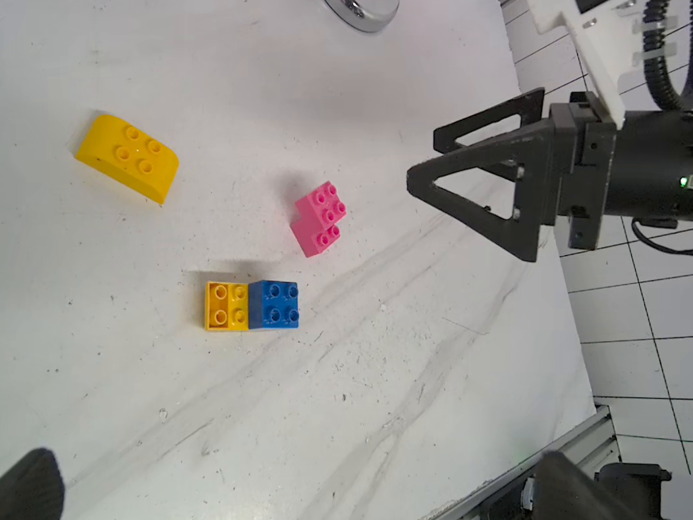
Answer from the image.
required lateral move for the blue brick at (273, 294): Left.
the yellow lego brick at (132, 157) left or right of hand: Left.
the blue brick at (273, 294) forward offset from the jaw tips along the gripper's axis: 200 mm.
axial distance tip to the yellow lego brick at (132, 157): 221 mm.
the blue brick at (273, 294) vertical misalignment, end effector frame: Down: 100 mm.
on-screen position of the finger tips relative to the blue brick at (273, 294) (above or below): Below.
